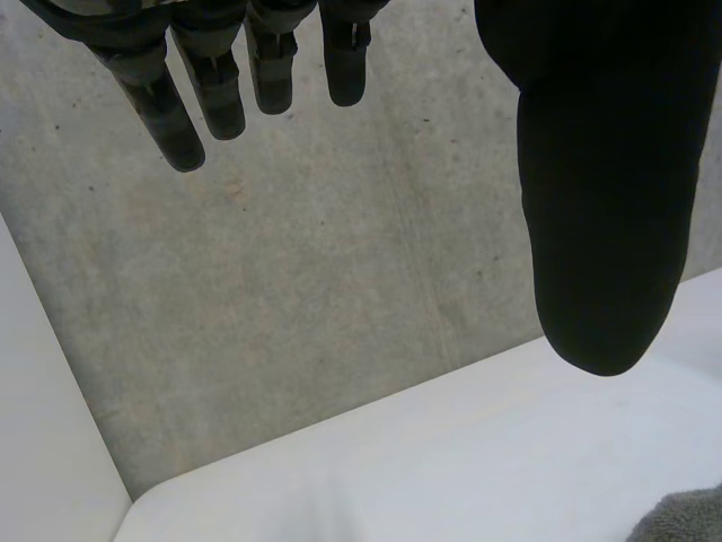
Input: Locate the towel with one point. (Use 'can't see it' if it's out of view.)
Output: (683, 518)
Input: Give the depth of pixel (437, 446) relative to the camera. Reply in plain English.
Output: Pixel (437, 446) appears at a camera distance of 581 mm.
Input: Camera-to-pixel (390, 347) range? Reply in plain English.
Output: The distance from the camera to pixel (390, 347) is 759 mm.
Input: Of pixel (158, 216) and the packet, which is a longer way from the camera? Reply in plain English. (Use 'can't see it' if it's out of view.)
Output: can't see it
